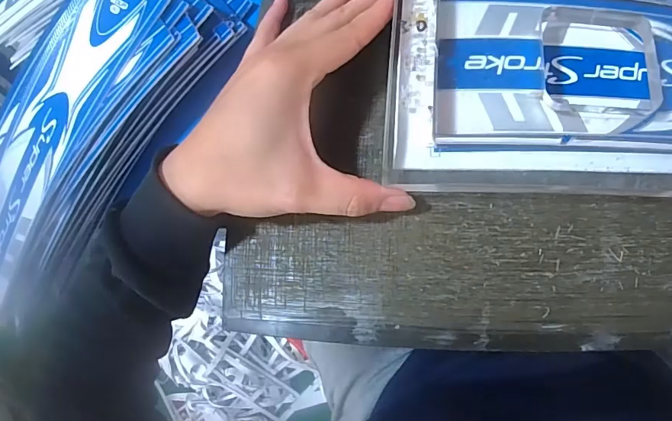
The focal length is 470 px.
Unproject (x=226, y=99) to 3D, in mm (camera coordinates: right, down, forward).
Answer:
(-60, -58, 240)

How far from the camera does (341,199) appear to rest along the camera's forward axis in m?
0.231

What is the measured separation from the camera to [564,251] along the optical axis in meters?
0.226

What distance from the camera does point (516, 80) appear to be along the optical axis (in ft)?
0.783

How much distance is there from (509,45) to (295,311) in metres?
0.192

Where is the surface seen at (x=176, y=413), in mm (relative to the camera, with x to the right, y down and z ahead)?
(-591, 679, 1464)

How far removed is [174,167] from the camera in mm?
242

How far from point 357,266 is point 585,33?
0.193 metres

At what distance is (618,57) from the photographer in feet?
0.756

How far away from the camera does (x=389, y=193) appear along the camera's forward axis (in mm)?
235

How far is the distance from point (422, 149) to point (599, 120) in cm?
9.9

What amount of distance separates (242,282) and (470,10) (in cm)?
20.6

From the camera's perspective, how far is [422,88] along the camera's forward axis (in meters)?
0.250

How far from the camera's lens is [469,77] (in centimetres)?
24.5

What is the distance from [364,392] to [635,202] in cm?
42.1

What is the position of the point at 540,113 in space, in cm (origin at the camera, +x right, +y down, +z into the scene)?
(10.8, -5.4, 23.2)

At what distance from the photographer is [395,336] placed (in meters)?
0.243
